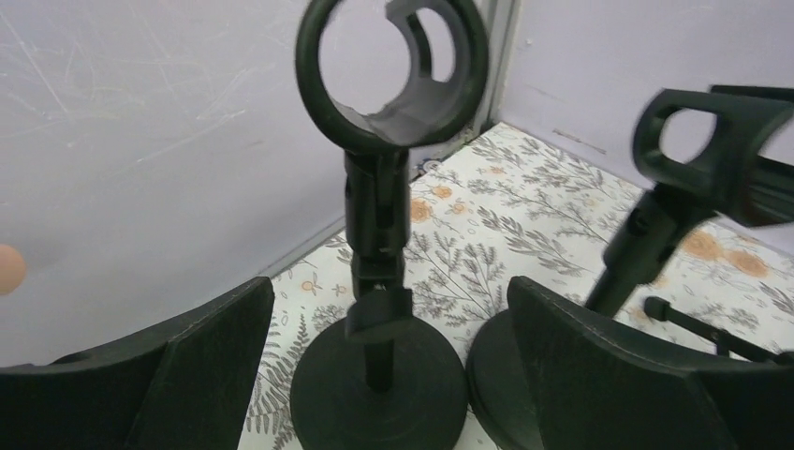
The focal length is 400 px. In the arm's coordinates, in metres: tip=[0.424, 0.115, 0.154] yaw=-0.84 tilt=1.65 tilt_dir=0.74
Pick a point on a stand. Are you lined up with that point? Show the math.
Stand: at (378, 397)
Going straight down, the gripper lands at: (393, 279)
Offset right in the image ≈ -0.005 m
Offset up in the image ≈ 0.005 m (measured in the arm's xy plane; from this camera angle, the point appears below the landing spot)
Image right, in the arm's axes = (cos(yaw), sin(yaw)) = (cos(-0.84), sin(-0.84)) = (0.667, -0.745)
Image up, in the arm's axes = (-sin(yaw), cos(yaw)) = (0.745, 0.667)
Move = offset right × image right + offset up × image up = -0.005 × (0.667, -0.745) + 0.005 × (0.745, 0.667) = (0.000, 0.007) m
New position = tip + move = (0.424, 0.115) + (0.000, 0.007) = (0.424, 0.122) m
Length of the move = √(0.000² + 0.007²) = 0.007 m
Lined up (within 0.02 m)? 0.007 < 0.02, so yes
